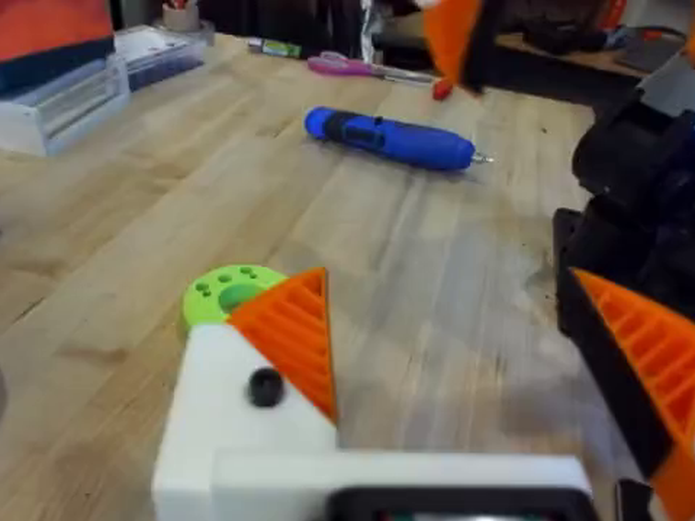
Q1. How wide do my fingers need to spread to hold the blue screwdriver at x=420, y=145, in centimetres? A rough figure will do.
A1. roughly 4 centimetres

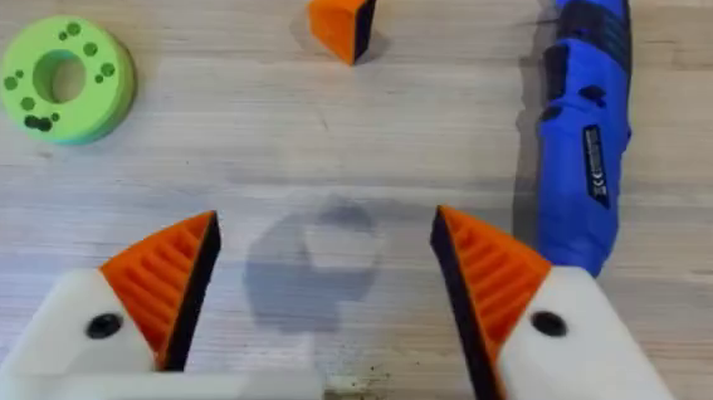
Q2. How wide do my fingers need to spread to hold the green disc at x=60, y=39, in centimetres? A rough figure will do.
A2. roughly 9 centimetres

